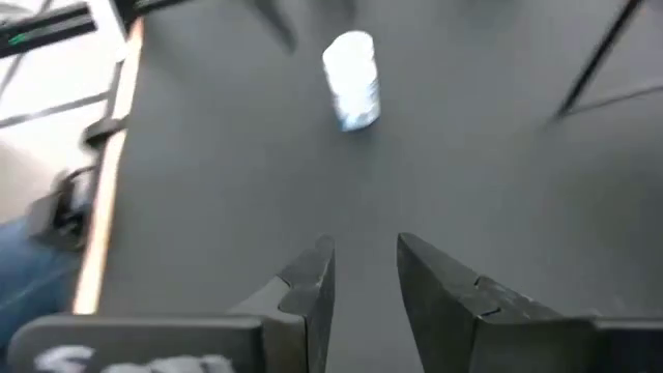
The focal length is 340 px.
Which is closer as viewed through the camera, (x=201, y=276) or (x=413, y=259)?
(x=413, y=259)

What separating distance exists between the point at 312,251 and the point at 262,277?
0.233 metres

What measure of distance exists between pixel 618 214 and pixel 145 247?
442 millimetres

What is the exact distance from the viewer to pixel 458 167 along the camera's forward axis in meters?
0.330

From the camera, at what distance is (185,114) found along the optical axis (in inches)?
17.11

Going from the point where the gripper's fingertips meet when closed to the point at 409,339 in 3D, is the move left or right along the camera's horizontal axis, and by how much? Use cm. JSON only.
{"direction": "right", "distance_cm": 4.9}

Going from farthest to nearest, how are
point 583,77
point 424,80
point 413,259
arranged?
point 424,80
point 583,77
point 413,259

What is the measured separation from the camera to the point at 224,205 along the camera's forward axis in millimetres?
353

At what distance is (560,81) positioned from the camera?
14.24 inches

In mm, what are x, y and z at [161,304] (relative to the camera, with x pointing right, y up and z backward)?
(-159, -107, -308)

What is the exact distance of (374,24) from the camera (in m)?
0.464

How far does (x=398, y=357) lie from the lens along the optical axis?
254 millimetres

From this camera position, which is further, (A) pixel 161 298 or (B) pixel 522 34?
(B) pixel 522 34

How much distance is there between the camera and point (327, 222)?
0.323m

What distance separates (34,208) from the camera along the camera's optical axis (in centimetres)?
33.0

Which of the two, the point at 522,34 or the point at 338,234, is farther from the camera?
the point at 522,34

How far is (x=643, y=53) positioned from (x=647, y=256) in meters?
0.241

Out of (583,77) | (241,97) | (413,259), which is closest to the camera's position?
(413,259)

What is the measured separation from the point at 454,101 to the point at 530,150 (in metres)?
0.096

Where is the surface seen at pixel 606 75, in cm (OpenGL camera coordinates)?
(29.3, 12.1, -35.5)

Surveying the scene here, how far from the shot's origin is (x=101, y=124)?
44.5cm

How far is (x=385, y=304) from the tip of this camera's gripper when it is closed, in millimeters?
186

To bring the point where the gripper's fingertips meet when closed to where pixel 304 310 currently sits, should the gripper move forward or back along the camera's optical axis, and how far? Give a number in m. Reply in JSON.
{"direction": "back", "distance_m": 0.050}

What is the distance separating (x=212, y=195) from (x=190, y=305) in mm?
115

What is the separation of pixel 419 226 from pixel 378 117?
0.454ft

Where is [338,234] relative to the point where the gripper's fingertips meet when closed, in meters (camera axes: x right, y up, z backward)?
(-0.006, -0.025, -0.206)

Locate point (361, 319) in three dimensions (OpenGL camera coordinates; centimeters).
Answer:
(2.3, -10.7, -27.3)
